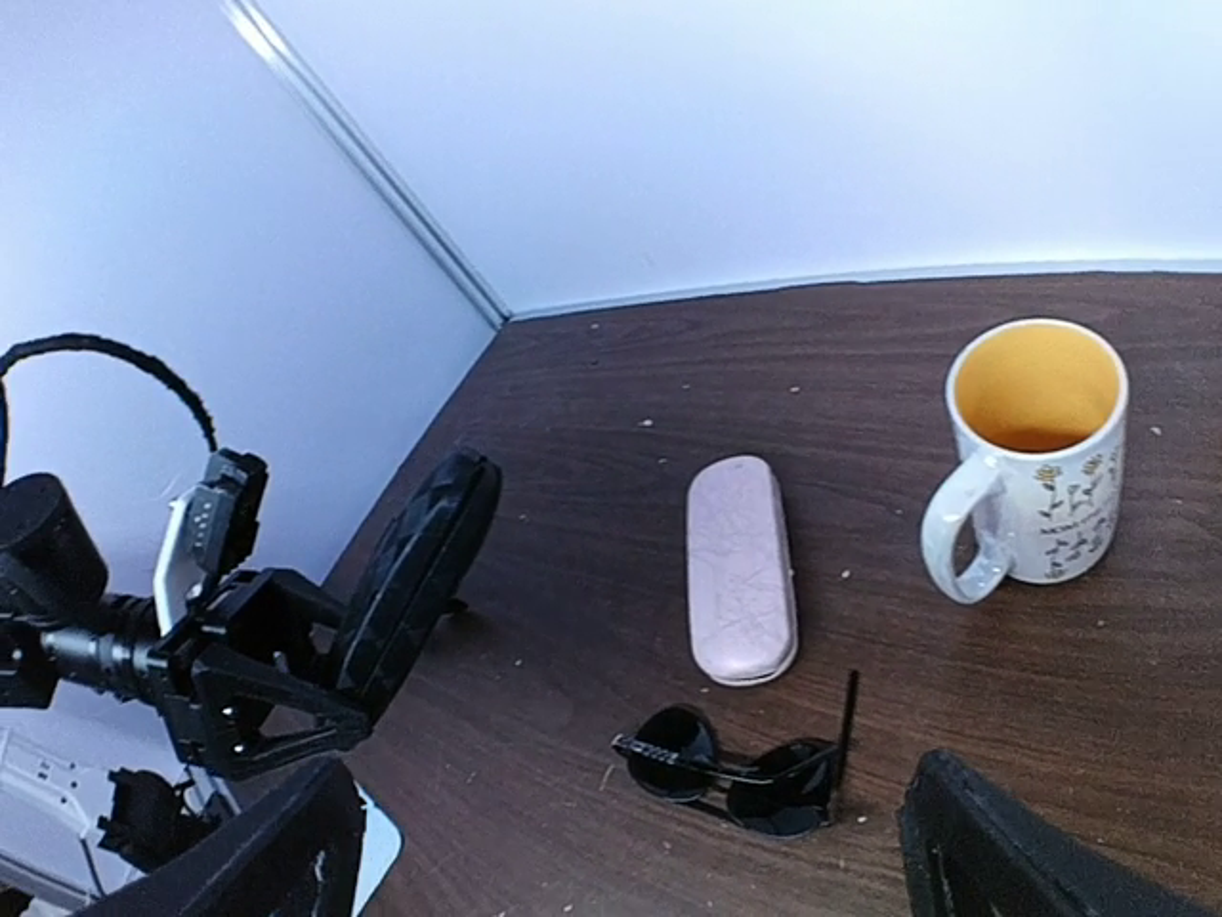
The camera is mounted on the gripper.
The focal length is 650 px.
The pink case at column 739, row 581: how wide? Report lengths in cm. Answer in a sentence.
The estimated width of the pink case at column 739, row 581 is 6.3 cm.
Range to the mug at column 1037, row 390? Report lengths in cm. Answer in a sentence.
From where the picture was taken, the mug at column 1037, row 390 is about 28.8 cm away.
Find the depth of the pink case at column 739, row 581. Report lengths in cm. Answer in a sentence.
The pink case at column 739, row 581 lies at roughly 37.4 cm from the camera.
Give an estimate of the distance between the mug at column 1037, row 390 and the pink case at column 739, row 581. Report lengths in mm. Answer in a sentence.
A straight line from the mug at column 1037, row 390 to the pink case at column 739, row 581 would be 201 mm long.
